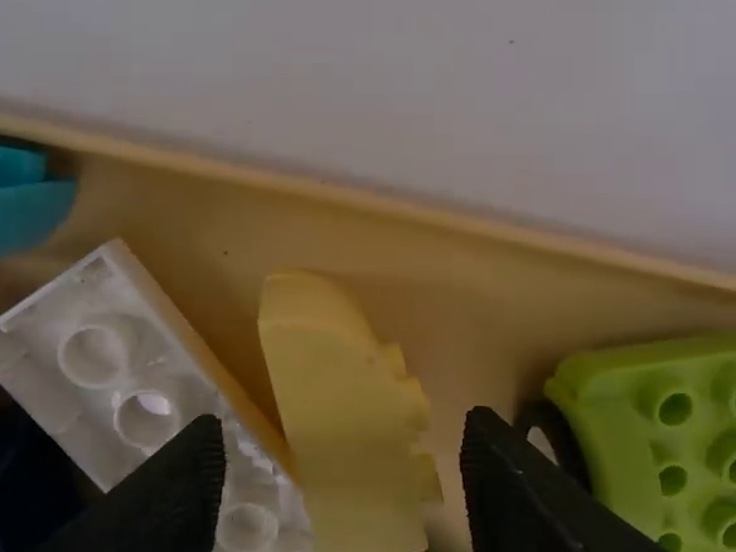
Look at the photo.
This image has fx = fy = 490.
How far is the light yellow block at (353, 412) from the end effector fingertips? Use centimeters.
1.1
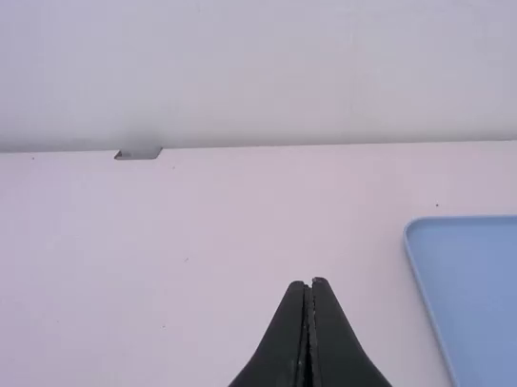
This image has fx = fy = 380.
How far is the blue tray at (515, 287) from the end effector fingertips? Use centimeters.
31.8
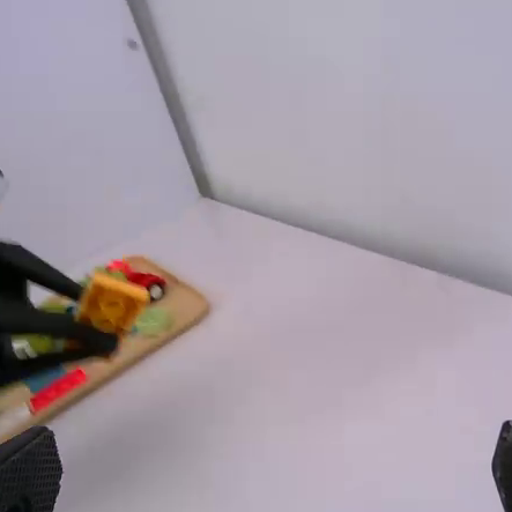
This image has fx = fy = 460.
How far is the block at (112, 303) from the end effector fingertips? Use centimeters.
17.7
